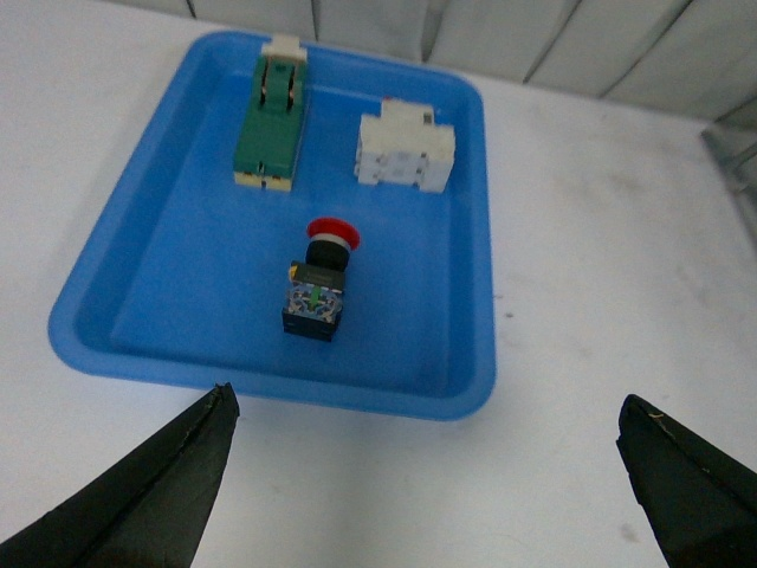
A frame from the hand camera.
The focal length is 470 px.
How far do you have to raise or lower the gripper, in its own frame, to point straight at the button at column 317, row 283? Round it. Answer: 8 cm down.
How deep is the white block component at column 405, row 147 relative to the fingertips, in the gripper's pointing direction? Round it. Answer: 30 cm.
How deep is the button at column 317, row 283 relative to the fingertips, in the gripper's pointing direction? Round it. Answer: 18 cm.
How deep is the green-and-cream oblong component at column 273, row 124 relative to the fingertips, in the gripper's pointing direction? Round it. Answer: 31 cm.
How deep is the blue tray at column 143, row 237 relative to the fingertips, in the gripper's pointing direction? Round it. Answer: 22 cm.
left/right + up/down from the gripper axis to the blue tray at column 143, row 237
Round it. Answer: 17 cm left, then 6 cm down.
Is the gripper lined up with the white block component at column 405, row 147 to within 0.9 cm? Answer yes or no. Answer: No.
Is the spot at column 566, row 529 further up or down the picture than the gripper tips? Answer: Down.
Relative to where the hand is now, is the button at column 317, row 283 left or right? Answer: Left.
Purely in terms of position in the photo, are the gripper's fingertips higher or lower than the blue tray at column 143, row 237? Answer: Lower.
